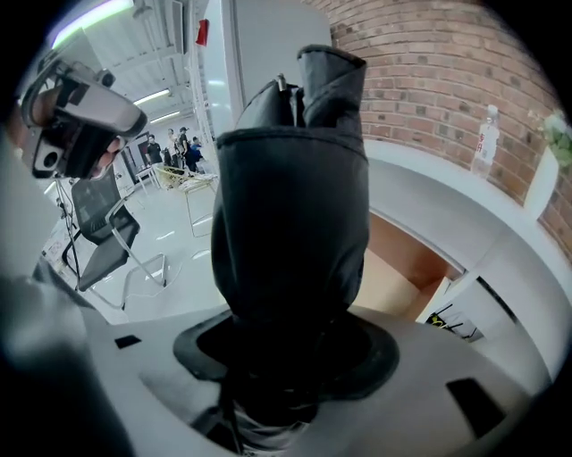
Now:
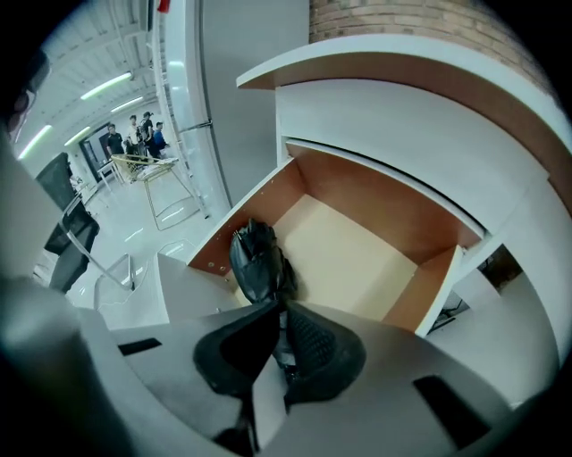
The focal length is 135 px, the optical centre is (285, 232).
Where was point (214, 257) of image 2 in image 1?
hidden
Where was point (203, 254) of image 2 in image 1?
hidden
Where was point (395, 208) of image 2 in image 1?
[398, 245]
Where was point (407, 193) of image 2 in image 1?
[404, 236]
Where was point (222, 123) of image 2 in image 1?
hidden
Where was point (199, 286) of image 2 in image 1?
hidden
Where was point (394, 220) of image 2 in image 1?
[398, 252]
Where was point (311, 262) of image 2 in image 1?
hidden
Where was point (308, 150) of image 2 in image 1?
hidden
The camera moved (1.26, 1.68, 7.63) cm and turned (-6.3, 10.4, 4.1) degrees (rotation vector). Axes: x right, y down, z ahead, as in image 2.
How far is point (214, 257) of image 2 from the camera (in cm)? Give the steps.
Same point in image 1: hidden, so can't triangulate
Depth by eye ≈ 22.5 cm
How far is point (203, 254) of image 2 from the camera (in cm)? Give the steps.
Same point in image 1: hidden, so can't triangulate
Depth by eye ≈ 20.6 cm
